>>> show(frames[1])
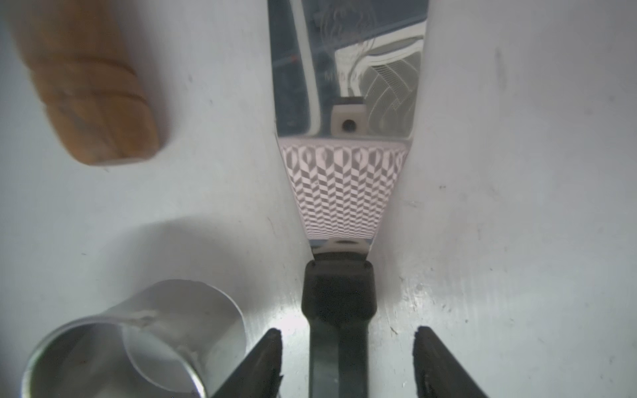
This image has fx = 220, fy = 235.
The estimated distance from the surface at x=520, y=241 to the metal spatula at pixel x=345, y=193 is 8.8 centimeters.
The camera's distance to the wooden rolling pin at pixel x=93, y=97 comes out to 7.6 centimeters.
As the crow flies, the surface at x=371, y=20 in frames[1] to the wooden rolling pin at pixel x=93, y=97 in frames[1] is 10.3 centimeters.
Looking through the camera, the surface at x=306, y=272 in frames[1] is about 9.9 centimeters away.
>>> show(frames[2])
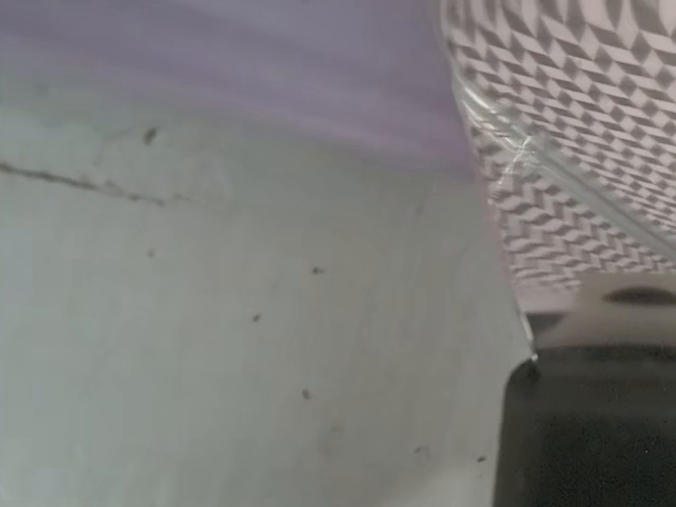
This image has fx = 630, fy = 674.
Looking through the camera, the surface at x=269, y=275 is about 10.4 centimeters away.
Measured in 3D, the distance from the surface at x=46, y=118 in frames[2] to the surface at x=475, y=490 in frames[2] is 8.8 centimeters.
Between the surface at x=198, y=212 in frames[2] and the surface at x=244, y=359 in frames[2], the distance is 2.2 centimeters.
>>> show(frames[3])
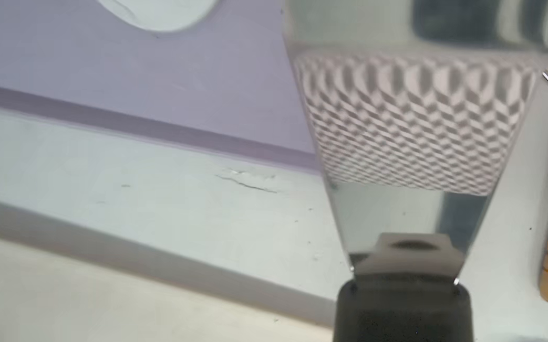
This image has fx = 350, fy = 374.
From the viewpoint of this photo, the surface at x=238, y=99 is 21.0 centimeters away.
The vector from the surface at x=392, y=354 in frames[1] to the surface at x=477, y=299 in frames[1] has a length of 5.0 centimeters.
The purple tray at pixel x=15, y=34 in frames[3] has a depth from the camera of 21.0 centimeters.
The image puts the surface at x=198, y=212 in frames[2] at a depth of 10.0 centimeters.
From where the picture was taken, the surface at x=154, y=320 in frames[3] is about 20.5 centimeters away.
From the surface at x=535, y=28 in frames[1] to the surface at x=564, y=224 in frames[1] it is 8.2 centimeters.
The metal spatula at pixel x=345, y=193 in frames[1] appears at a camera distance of 9.0 centimeters.
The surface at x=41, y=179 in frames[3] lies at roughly 20.9 centimeters from the camera.
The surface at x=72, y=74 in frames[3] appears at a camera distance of 20.9 centimeters.
